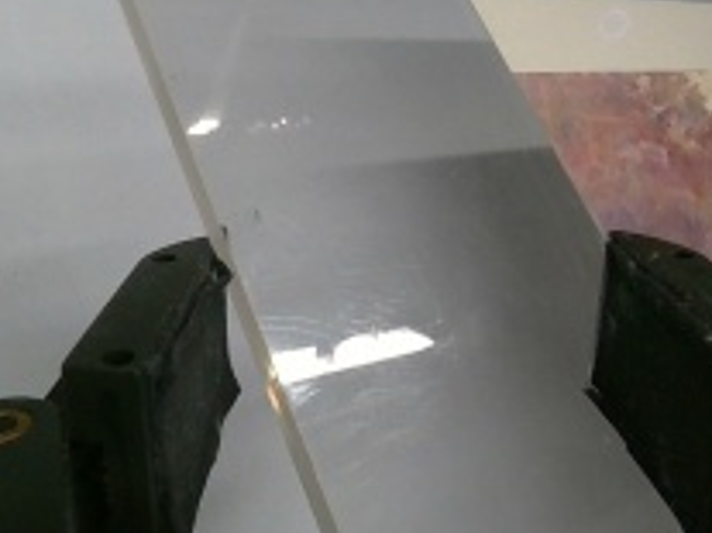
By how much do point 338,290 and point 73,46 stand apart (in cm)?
7.6

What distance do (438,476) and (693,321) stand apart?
0.208 feet

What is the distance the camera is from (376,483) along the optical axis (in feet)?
0.402

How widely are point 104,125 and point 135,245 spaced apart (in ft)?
0.088

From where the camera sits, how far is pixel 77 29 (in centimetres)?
15.8

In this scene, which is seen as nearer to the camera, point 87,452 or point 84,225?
point 87,452

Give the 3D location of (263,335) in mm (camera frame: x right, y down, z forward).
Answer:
(-16, 12, 126)

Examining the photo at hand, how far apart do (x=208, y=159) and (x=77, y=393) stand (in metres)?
0.081

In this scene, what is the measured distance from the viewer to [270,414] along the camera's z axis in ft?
0.410

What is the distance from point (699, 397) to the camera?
7.7 centimetres

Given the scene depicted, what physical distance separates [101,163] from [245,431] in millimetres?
60

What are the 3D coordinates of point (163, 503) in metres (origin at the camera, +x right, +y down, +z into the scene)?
(-0.018, 0.023, 0.070)

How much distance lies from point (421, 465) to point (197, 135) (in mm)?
76

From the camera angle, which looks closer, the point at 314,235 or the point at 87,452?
the point at 87,452

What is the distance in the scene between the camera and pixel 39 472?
63mm

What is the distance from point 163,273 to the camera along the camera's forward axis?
0.287 feet

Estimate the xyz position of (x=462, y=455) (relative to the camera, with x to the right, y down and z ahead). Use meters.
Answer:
(0.020, 0.035, 0.135)

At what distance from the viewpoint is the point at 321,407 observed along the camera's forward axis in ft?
0.409

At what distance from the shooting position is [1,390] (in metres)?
0.123

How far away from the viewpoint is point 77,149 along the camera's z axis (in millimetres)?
147
